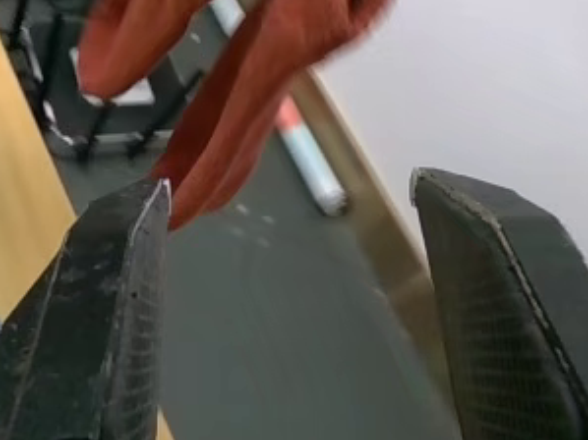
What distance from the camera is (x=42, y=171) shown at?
290 millimetres

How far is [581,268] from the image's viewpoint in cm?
7.5

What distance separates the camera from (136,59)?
0.226m

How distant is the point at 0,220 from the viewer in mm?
271
